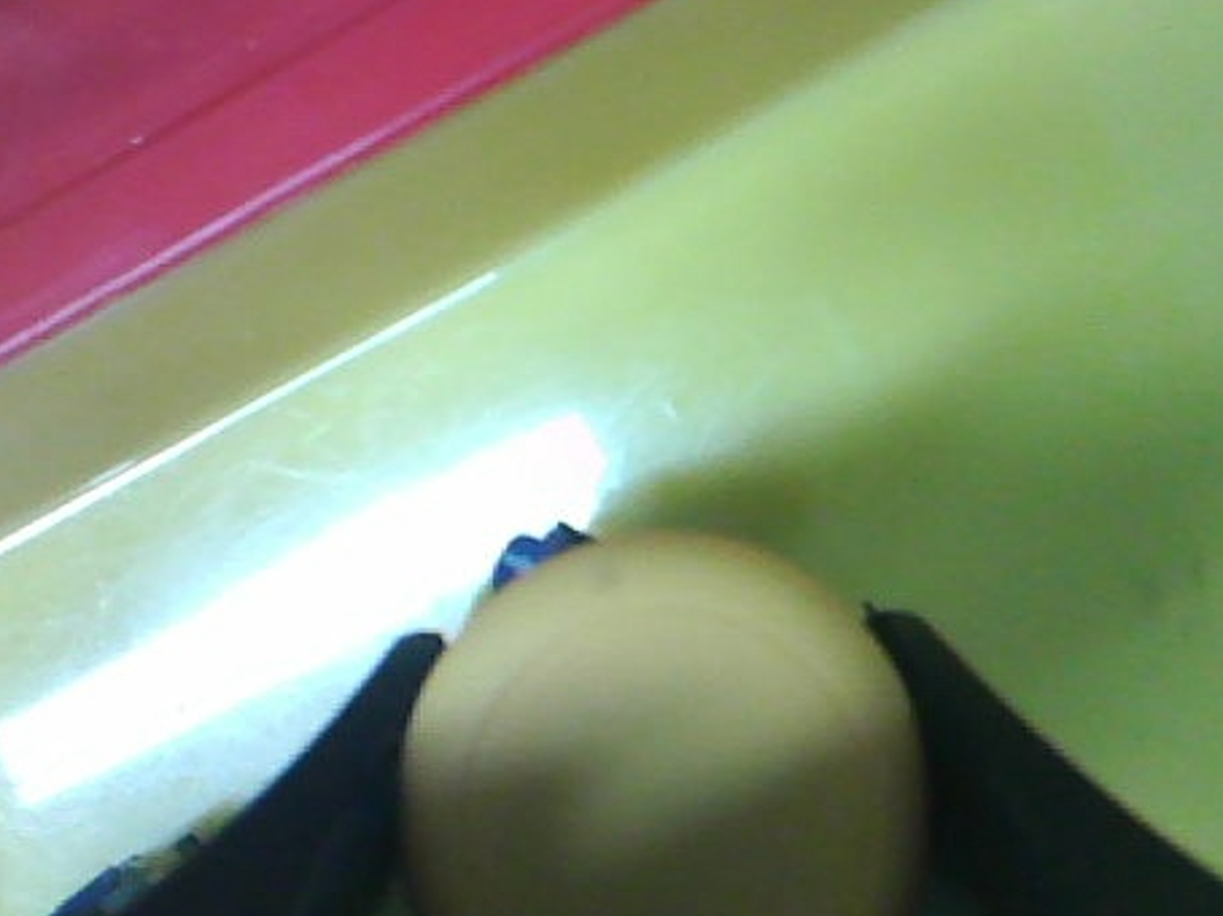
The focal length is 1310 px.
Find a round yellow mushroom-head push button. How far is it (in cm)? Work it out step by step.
Pixel: (664, 761)
Edges: (405, 788), (922, 788)
Apparent size = 922 − 405 = 517 px
Physical size ≈ 3.5 cm
Depth = focal length × physical size / apparent size = 1310 × 3.5 / 517 = 8.9 cm
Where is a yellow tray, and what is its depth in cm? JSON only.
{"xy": [1022, 249], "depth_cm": 17.9}
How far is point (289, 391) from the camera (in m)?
0.19
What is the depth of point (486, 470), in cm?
18.6
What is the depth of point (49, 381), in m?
0.17
